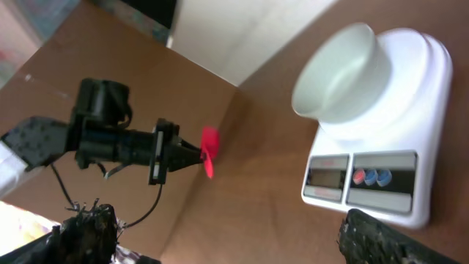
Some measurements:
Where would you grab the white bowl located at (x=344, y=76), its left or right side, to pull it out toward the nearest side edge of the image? right
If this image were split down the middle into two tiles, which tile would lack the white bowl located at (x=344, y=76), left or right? left
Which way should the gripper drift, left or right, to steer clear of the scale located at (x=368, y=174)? left
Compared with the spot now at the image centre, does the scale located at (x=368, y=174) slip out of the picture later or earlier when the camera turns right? later
